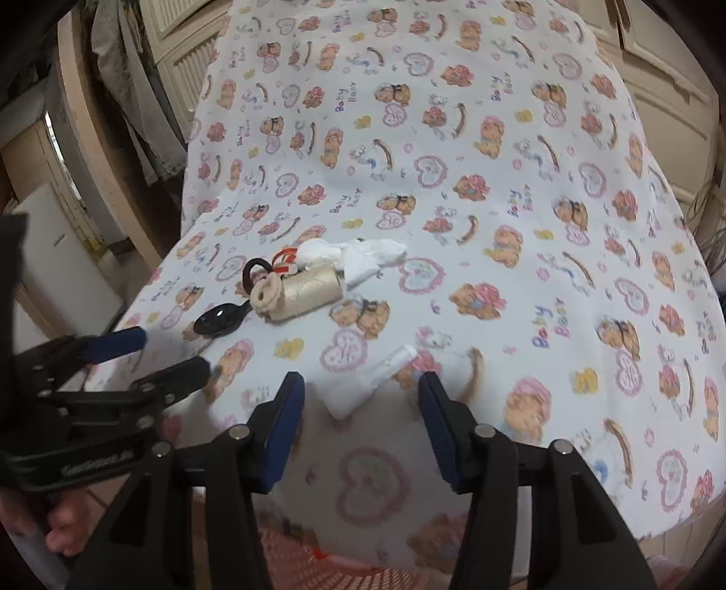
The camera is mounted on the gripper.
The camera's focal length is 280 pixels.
<question>What's the distance from my viewpoint to pixel (443, 276)? I need it in millimetres. No need to be exact. Just the number.</question>
<answer>176</answer>
<question>What's the distance from my viewpoint to pixel (186, 207)? I need it in millimetres. No need to be exact. Just the number.</question>
<answer>315</answer>
<question>What's the distance from my viewpoint to pixel (539, 181)? I need it in millimetres. No need to be exact. Just the number.</question>
<answer>199</answer>
